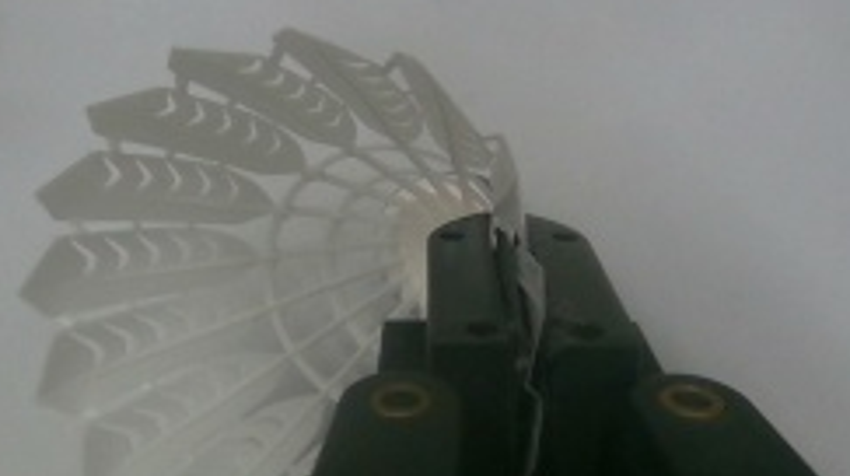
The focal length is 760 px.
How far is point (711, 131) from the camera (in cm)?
16.5
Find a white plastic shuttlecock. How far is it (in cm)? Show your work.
Location: (271, 187)
Edge pixels: (88, 421), (396, 57)
Size in pixels = sqrt((396 - 88)**2 + (421 - 57)**2) = 477 px
Actual size ~ 9.3 cm
Depth = focal length * actual size / size in pixels = 760 * 9.3 / 477 = 14.8 cm
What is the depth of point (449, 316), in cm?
8.6
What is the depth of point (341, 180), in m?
0.152
